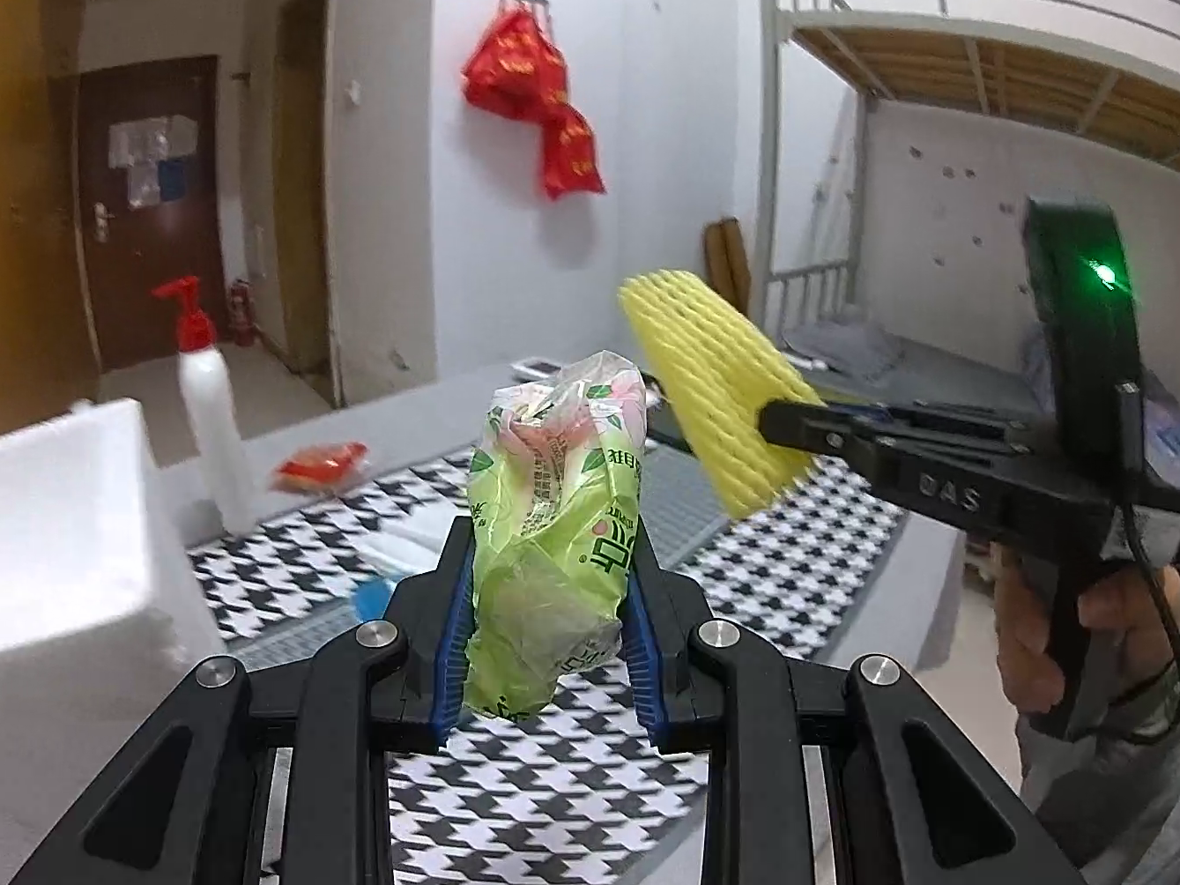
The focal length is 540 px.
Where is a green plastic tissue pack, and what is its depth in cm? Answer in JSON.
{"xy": [552, 483], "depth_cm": 11.1}
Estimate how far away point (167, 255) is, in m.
2.90
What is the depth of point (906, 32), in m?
0.89
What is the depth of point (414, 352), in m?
1.63
